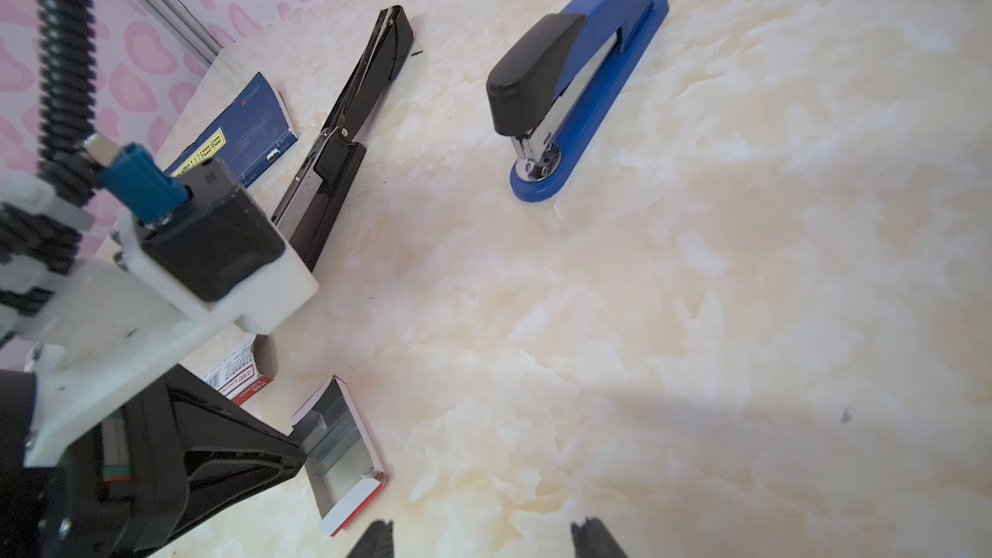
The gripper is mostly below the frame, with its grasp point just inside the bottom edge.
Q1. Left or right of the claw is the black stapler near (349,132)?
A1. Left.

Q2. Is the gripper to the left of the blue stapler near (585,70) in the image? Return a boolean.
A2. True

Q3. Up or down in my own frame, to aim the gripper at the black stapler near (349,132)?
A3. Up.

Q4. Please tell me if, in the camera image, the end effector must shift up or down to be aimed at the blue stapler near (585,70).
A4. Up.

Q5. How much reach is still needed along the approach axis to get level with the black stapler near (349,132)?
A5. 30.5 cm.

